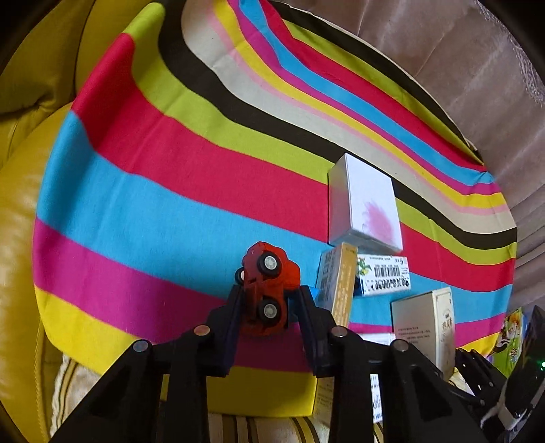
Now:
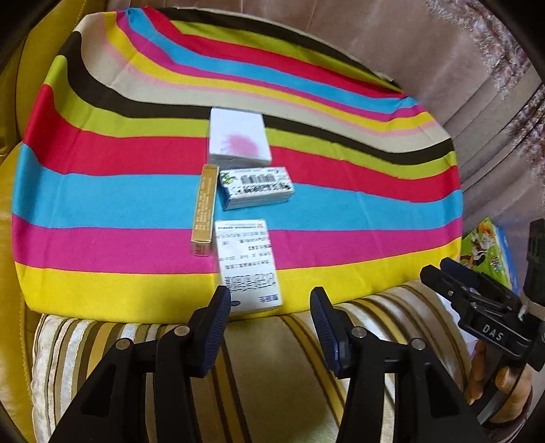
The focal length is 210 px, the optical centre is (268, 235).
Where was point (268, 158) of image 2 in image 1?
[400, 246]
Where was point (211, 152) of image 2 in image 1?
[351, 223]
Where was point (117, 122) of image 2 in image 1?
[215, 120]
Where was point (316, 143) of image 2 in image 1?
[419, 217]
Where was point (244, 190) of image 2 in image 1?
[376, 285]
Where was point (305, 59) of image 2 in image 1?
[408, 106]
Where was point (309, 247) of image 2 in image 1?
hidden
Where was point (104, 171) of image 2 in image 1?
[191, 193]
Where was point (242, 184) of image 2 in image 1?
[375, 277]
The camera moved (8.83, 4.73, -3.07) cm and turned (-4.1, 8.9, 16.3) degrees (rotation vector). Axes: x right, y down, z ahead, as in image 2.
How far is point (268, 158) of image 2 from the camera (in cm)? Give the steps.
Match in image 1: (400, 246)
Lens distortion: too large to triangulate
Depth by eye ≈ 20.7 cm
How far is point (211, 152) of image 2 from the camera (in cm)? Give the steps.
Match in image 1: (351, 223)
Lens distortion: too large to triangulate
Depth by eye ≈ 18.3 cm
